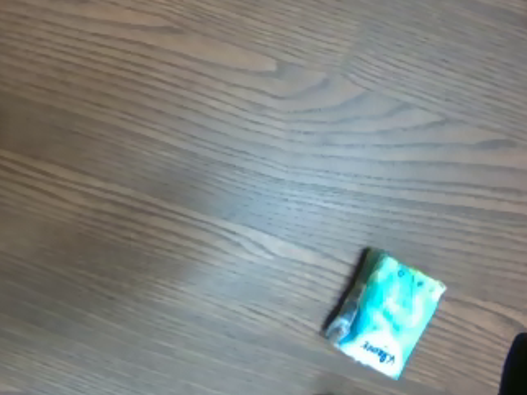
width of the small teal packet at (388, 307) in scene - 5 centimeters
